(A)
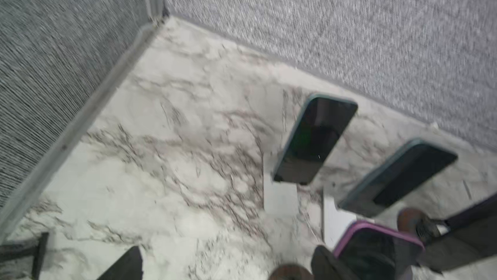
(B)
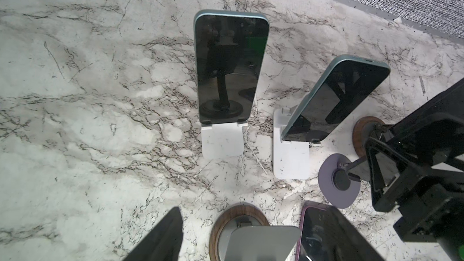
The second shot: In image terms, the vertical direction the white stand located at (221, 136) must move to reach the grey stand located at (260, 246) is down.
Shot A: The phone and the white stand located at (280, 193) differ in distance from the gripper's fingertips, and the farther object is the white stand.
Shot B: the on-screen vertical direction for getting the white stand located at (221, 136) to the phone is up
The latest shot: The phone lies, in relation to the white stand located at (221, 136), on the right side of it in the image.
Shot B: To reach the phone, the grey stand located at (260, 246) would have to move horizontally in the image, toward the right.
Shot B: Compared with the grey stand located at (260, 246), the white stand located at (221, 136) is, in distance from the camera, farther.
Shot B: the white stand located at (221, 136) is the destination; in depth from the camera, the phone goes farther
